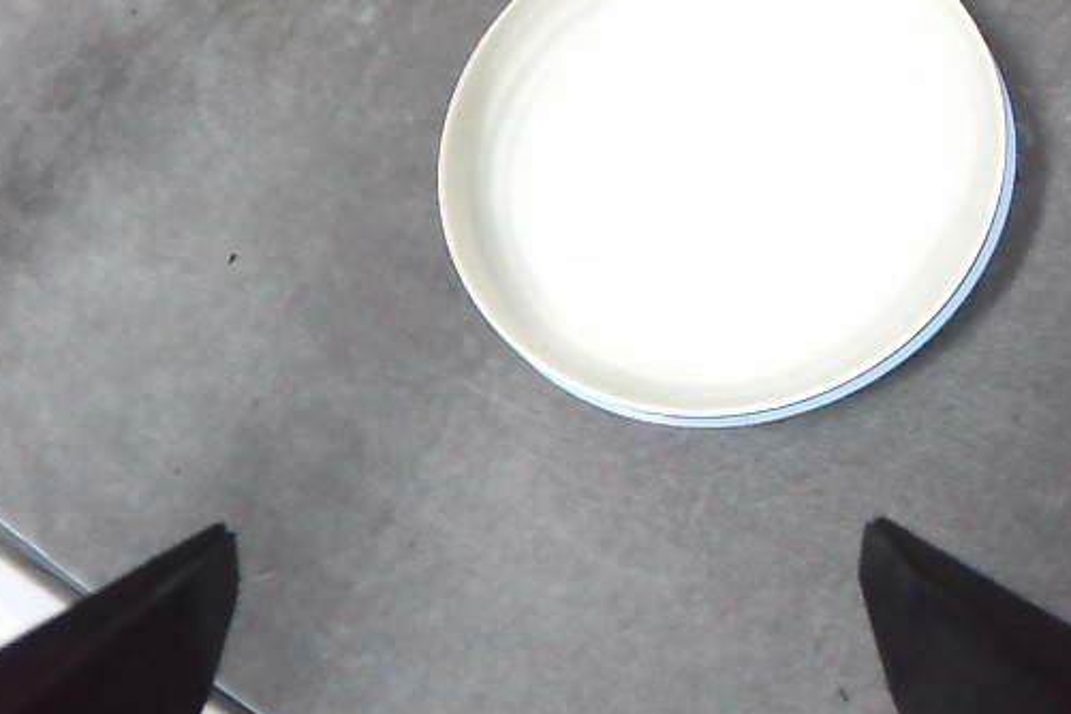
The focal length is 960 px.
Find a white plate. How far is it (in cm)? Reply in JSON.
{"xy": [725, 157], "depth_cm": 37.7}
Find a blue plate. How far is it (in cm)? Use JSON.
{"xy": [997, 229], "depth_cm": 31.7}
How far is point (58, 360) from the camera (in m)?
0.46
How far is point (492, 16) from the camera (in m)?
0.44
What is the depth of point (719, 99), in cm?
38.5
